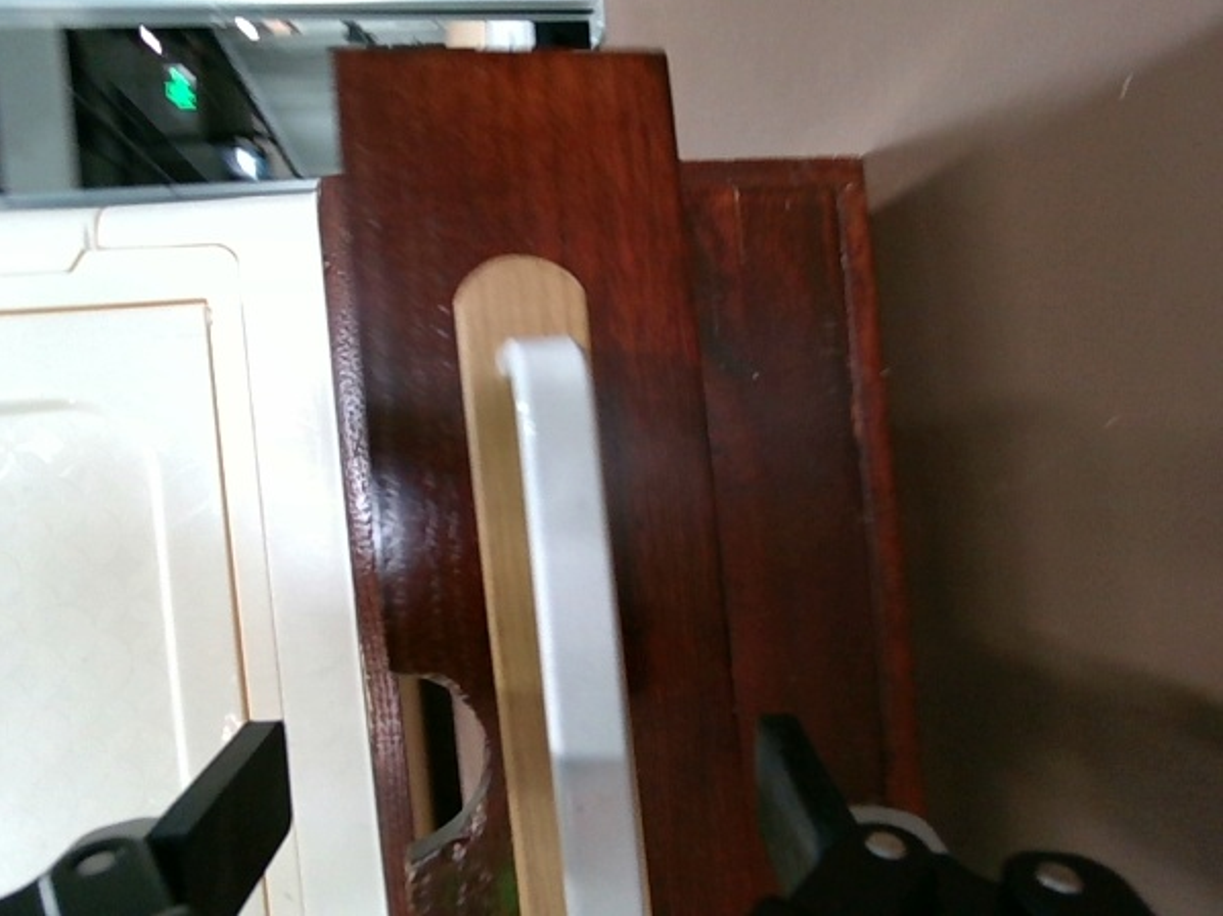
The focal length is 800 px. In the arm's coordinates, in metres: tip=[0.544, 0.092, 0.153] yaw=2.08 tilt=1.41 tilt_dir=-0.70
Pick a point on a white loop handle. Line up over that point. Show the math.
White loop handle: pixel (569, 610)
Where the gripper would land: (538, 686)
Error right in the image: about 0.007 m
Error up in the image: about 0.027 m
Image right, in the arm's axes = (cos(yaw), sin(yaw)) = (cos(2.08), sin(2.08)) = (-0.487, 0.873)
Image up, in the arm's axes = (-sin(yaw), cos(yaw)) = (-0.873, -0.487)
Move = error right * image right + error up * image up = 0.007 * (-0.487, 0.873) + 0.027 * (-0.873, -0.487) = (-0.027, -0.007) m
Goal = tip + move = (0.544, 0.092) + (-0.027, -0.007) = (0.517, 0.085) m
Distance to move = sqrt((-0.027)^2 + (-0.007)^2) = 0.028 m
Already lined up (within 0.02 m)? 0.028 >= 0.02, so no
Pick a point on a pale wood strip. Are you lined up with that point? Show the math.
Pale wood strip: pixel (493, 551)
Where the gripper would land: (538, 686)
Error right in the image: about -0.019 m
Error up in the image: about 0.022 m
Image right, in the arm's axes = (cos(yaw), sin(yaw)) = (cos(2.08), sin(2.08)) = (-0.487, 0.873)
Image up, in the arm's axes = (-sin(yaw), cos(yaw)) = (-0.873, -0.487)
Move = error right * image right + error up * image up = -0.019 * (-0.487, 0.873) + 0.022 * (-0.873, -0.487) = (-0.010, -0.027) m
Goal = tip + move = (0.544, 0.092) + (-0.010, -0.027) = (0.534, 0.065) m
Distance to move = sqrt((-0.010)^2 + (-0.027)^2) = 0.029 m
Lined up (within 0.02 m)? 0.029 >= 0.02, so no
